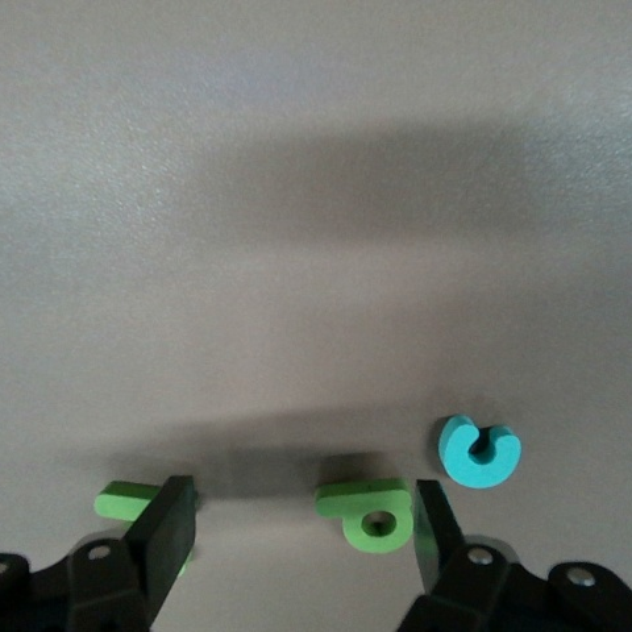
the green P-shaped letter at (370, 512) left-right relation to gripper:
right
forward reach from the fingertips to the green P-shaped letter at (370, 512):
0.013 meters
